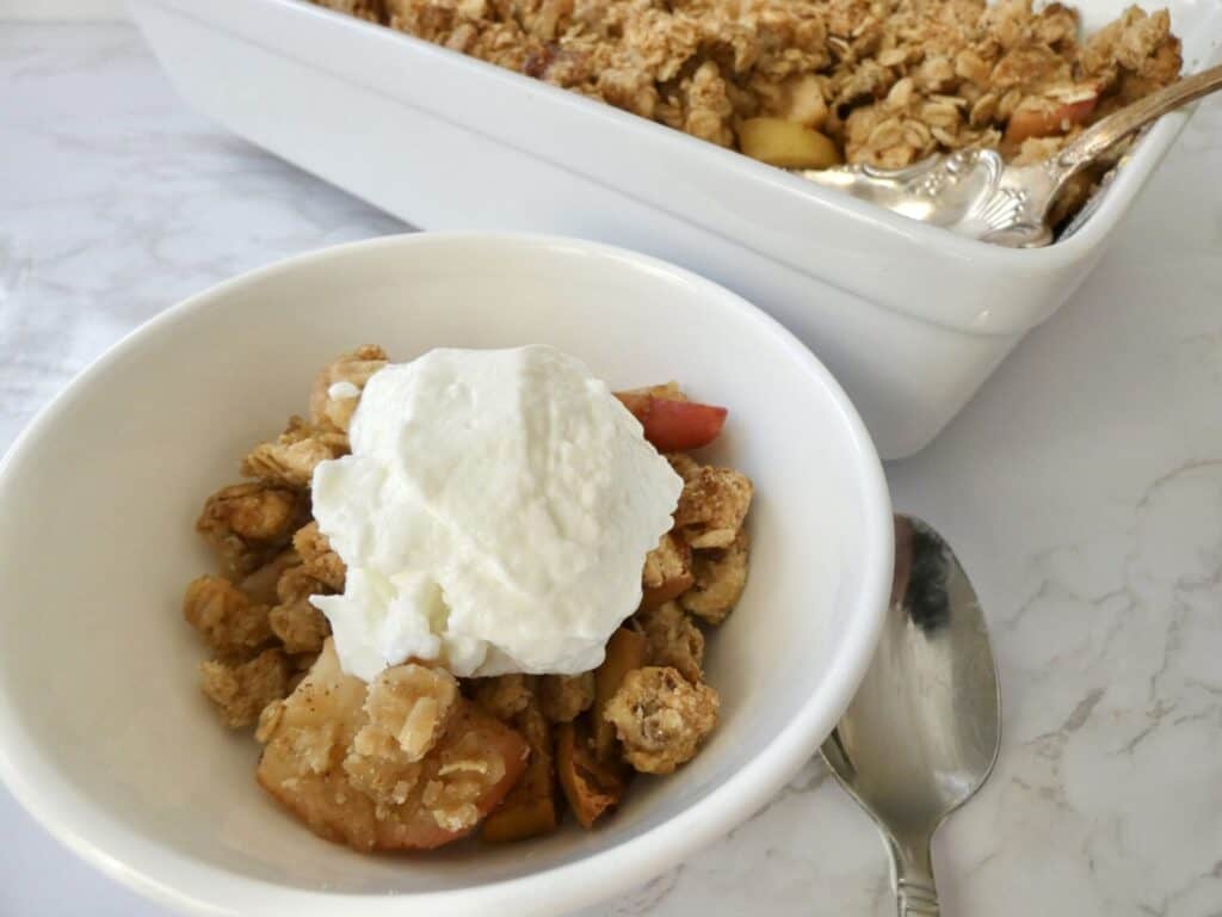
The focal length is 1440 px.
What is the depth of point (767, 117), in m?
0.32
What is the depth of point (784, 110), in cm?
32.5
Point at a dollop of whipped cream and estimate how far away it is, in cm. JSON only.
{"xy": [491, 515], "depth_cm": 22.6}
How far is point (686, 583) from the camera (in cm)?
24.8
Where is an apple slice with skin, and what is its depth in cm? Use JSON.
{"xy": [674, 420], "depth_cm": 26.5}
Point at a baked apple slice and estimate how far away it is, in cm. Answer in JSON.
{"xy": [387, 757], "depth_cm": 21.3}
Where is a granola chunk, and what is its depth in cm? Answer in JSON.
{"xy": [400, 731], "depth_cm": 21.2}
